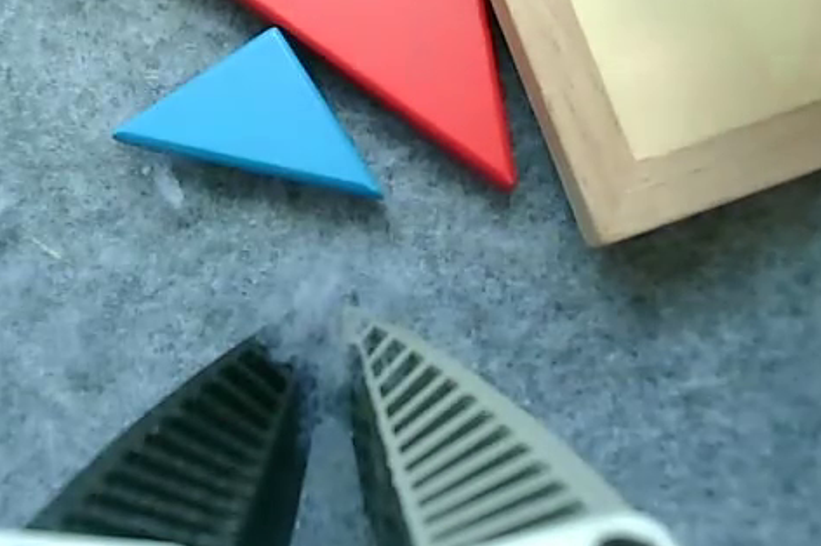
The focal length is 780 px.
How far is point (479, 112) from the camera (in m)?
0.13
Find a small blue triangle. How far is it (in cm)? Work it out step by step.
Location: (254, 115)
Edge pixels: (247, 168), (278, 29)
Size in pixels = sqrt((278 - 247)**2 + (168 - 29)**2) = 142 px
True size ~ 2.4 cm
Distance from the camera = focal length * true size / size in pixels = 780 * 2.4 / 142 = 13.2 cm
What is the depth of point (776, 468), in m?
0.13
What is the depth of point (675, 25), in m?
0.13
